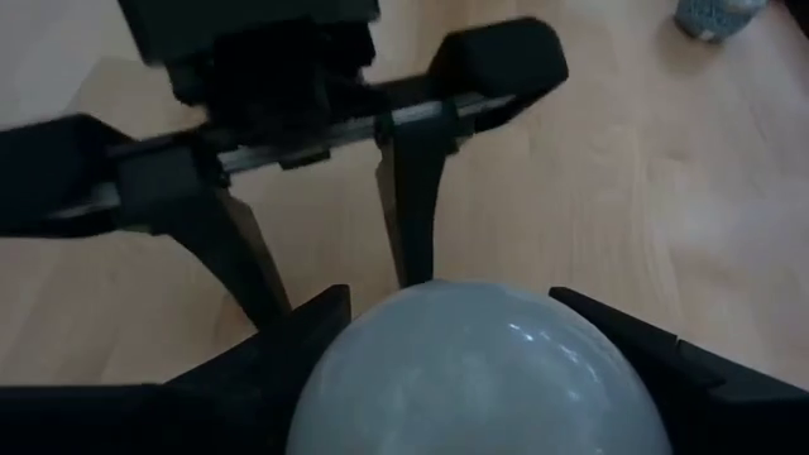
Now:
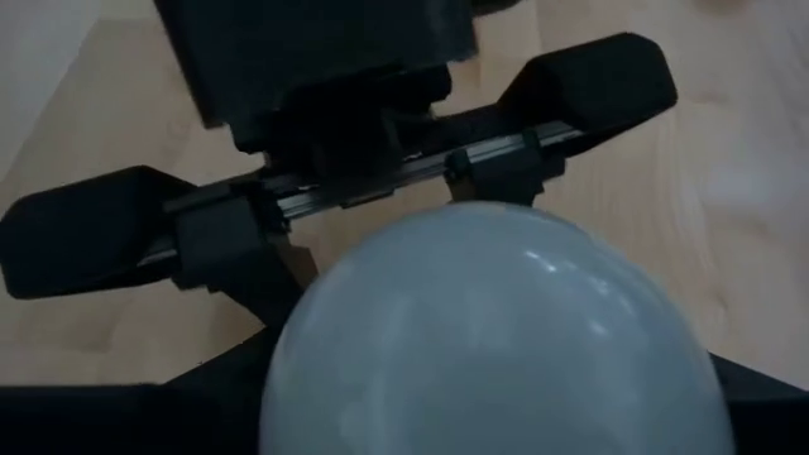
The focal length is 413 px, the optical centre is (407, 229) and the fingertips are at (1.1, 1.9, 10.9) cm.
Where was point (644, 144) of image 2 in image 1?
[620, 193]
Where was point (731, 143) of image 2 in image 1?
[698, 196]
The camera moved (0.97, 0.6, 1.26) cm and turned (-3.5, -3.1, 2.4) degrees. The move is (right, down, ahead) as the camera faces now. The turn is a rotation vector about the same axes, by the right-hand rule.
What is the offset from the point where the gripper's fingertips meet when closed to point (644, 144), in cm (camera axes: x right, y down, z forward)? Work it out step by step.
Match in image 1: (620, 193)
Lens distortion: small, but the point shifts too little to triangulate reliably
Depth ≈ 25.8 cm
Right of the camera ≈ 15.0 cm
Down from the camera ≈ -5.4 cm
From the fingertips = (right, down, depth) - fingertips = (15.0, -5.4, 25.8) - (1.1, 1.9, 10.9) = (13.9, -7.3, 14.9) cm
Would the fingertips close on that exact spot? no
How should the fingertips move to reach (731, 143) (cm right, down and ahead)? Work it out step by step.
Match in image 1: (698, 196)
Lens distortion: small, but the point shifts too little to triangulate reliably
Depth ≈ 26.3 cm
Right of the camera ≈ 20.9 cm
Down from the camera ≈ -5.6 cm
From the fingertips = (right, down, depth) - fingertips = (20.9, -5.6, 26.3) - (1.1, 1.9, 10.9) = (19.8, -7.5, 15.4) cm
Would the fingertips close on that exact spot? no
